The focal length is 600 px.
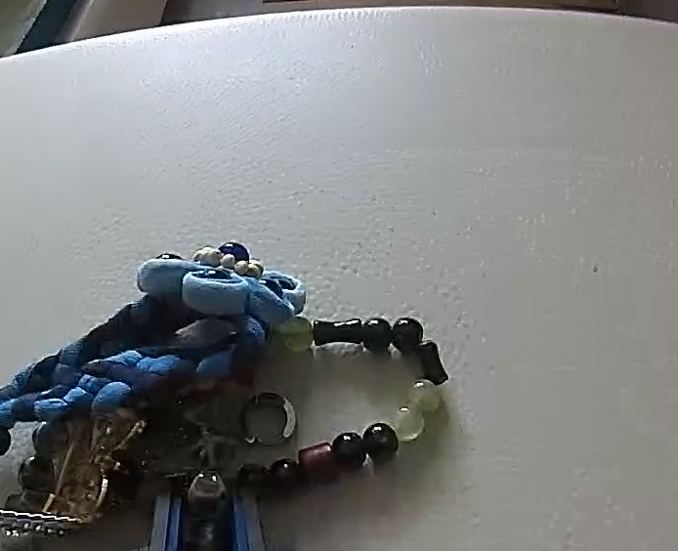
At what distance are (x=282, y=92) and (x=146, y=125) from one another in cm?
4.8

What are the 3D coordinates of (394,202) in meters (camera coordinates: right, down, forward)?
(0.016, -0.020, 0.169)

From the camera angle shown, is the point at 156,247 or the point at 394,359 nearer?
the point at 394,359

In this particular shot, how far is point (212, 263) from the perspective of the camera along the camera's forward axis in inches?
5.00

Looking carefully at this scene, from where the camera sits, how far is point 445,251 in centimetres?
15.9

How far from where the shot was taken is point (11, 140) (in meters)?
0.20

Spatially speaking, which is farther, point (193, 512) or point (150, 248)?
point (150, 248)

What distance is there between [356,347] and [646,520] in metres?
0.08

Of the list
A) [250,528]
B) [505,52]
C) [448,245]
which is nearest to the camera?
[250,528]

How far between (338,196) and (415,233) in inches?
0.98

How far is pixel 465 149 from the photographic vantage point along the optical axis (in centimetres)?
17.9

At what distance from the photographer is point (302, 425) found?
5.27 inches

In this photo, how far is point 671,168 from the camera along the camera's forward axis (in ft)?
0.56

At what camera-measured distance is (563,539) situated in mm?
116

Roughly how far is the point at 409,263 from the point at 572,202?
5.4 cm

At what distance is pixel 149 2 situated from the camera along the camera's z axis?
31.87 inches

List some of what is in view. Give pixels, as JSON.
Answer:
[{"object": "ring", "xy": [270, 415]}, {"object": "dark beaded strand", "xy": [204, 542]}]

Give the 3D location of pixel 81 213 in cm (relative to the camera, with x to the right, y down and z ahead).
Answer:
(-7.9, -2.1, 17.5)
